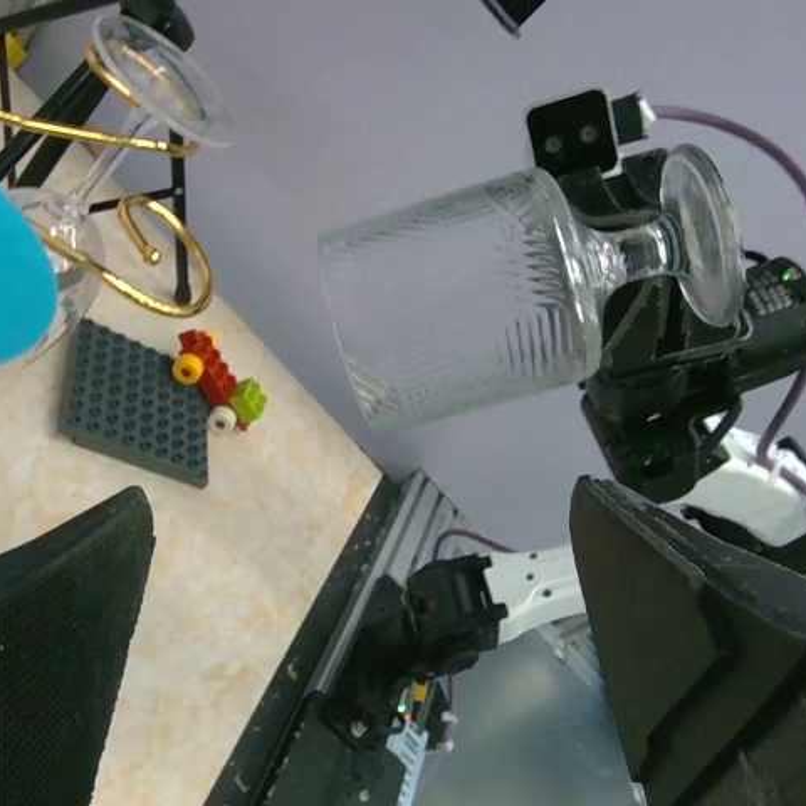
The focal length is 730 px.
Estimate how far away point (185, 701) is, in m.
0.537
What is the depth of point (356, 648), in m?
0.674
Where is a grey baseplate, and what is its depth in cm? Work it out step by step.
Position in the image: (133, 415)
Opposite edges: (66, 376), (205, 426)
Apparent span = √((205 − 66)² + (426 − 376)²) = 148 px
True span ≈ 13.5 cm
Distance from the camera = focal length × true span / apparent span = 730 × 13.5 / 148 = 66.6 cm
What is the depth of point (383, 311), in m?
0.209
